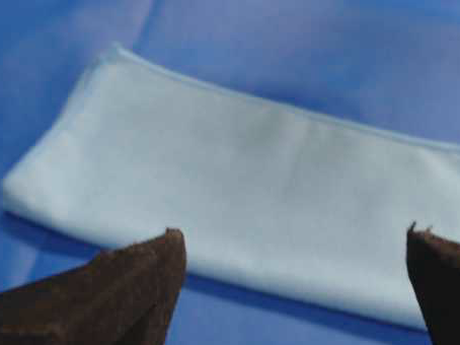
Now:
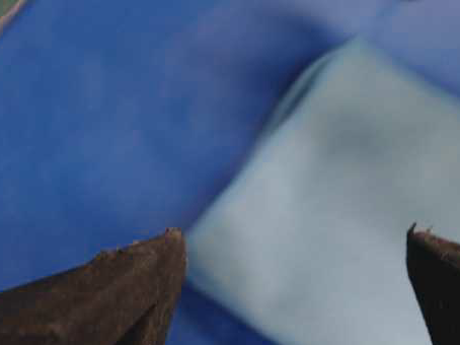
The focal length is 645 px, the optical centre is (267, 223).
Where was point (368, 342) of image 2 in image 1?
[147, 221]
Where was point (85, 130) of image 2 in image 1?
out of view
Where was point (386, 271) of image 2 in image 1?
[157, 180]
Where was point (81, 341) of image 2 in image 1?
on the gripper
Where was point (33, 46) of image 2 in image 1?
out of view
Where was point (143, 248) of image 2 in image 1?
on the gripper
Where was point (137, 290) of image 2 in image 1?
on the gripper
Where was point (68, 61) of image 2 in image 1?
out of view
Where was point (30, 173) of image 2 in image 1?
out of view
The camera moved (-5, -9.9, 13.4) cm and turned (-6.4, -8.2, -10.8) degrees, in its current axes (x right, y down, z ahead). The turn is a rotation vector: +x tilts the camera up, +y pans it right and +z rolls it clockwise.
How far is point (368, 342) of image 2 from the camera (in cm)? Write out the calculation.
Match in image 1: (147, 221)
Lens distortion: small
Corrected for the turn = (147, 221) rotated by (6.4, 8.2, 10.8) degrees = (249, 136)
Parallax in y = 136 - 342 = -206 px
Pixels from centre = 136 - 223 = -87 px
Depth = (focal length × move down - pixels from centre × move ahead) / parallax = (645 × (-9.9) - (-87) × 13.4) / (-206) = (-6385.5 - (-1165.8)) / (-206) = -5219.7 / (-206) = 25.3 cm
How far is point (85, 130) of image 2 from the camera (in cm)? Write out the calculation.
Match in image 1: out of view, so can't triangulate
Estimated depth ≈ 29.5 cm
